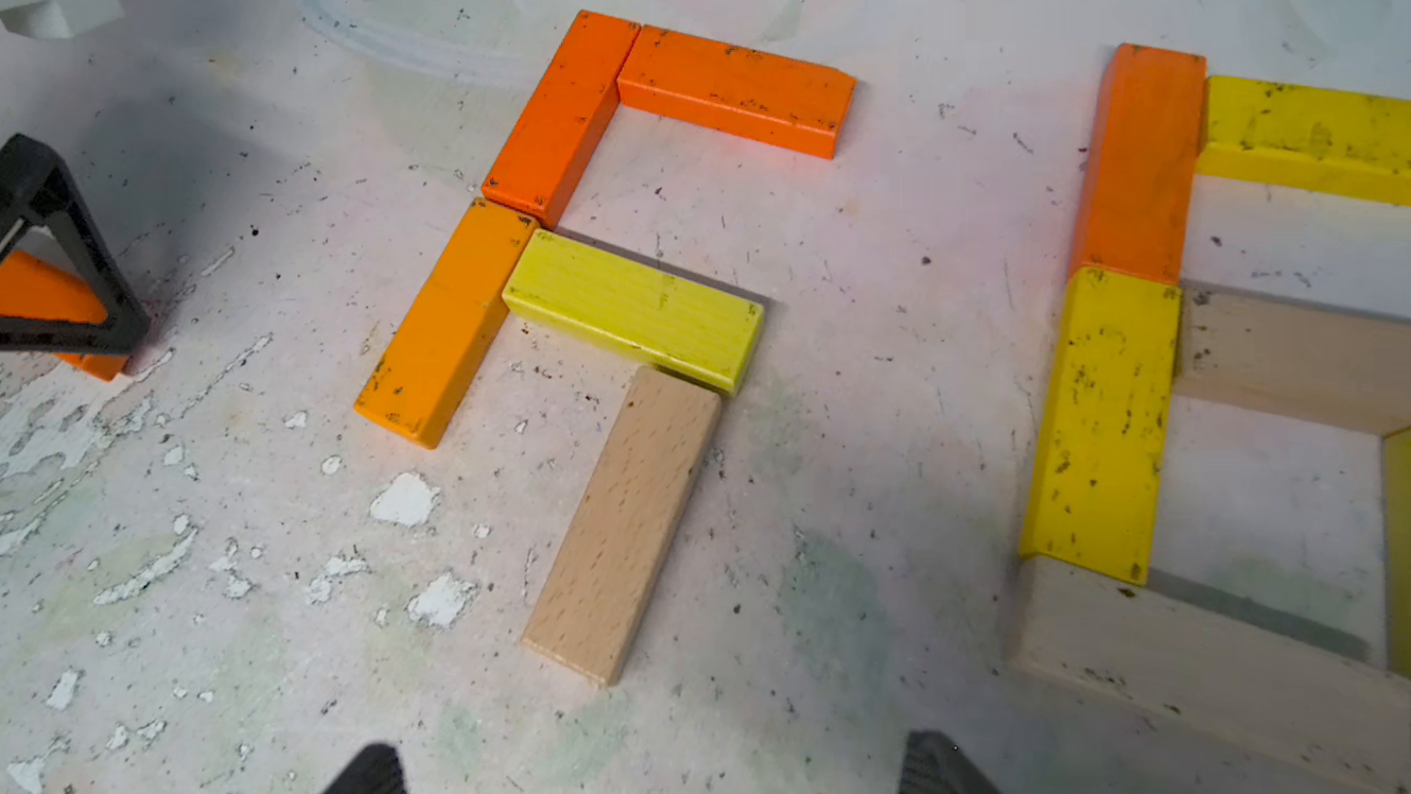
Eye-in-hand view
The yellow block at 1316,139 appears at a camera distance of 0.236 metres.
Lengthwise, the yellow bar at 1089,519 comes in at around 0.089 metres.
